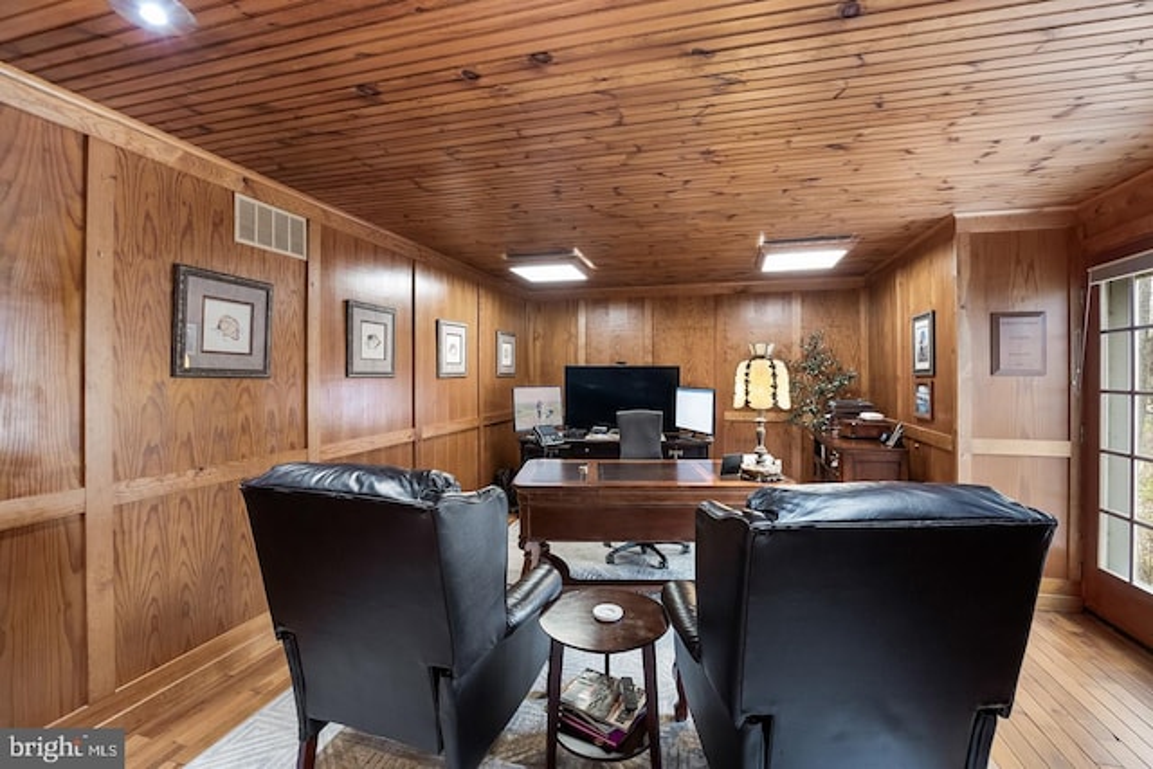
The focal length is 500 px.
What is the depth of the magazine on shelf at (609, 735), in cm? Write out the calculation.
Edges: (558, 726), (645, 739)
Actual size ≈ 31.8 cm
Apparent size = sqrt((645 - 558)^2 + (739 - 726)^2) = 88 px
Distance from the camera = focal length * actual size / apparent size = 500 * 31.8 / 88 = 180.7 cm
